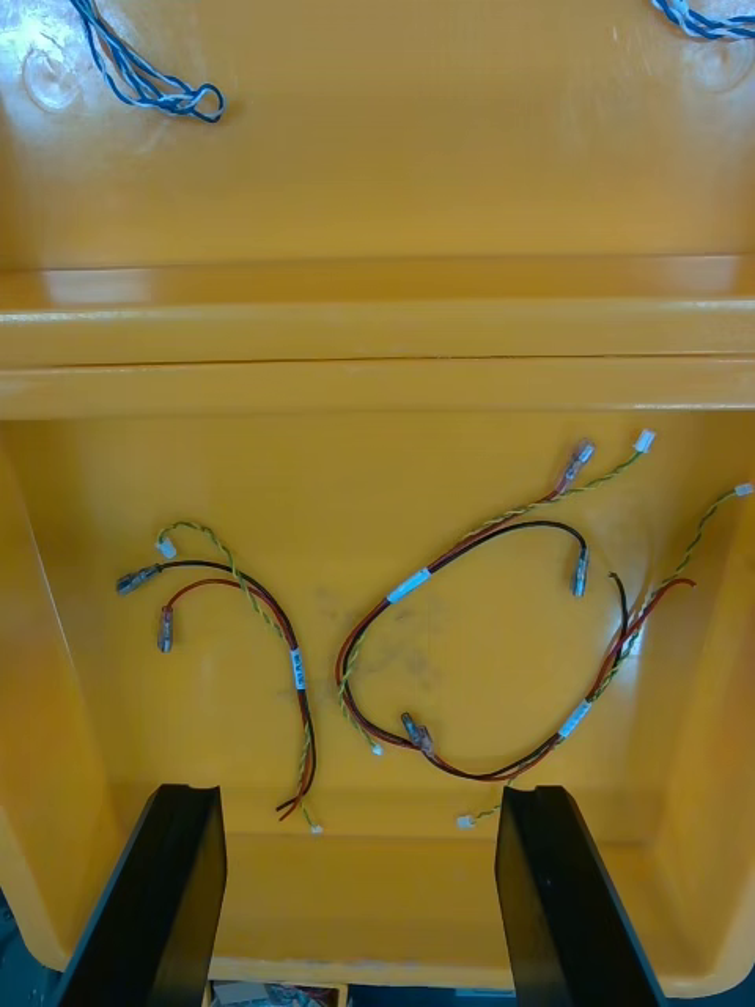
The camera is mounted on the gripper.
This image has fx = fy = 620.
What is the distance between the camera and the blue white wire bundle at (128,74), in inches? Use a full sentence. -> The image puts the blue white wire bundle at (128,74) at a depth of 7.5 in.
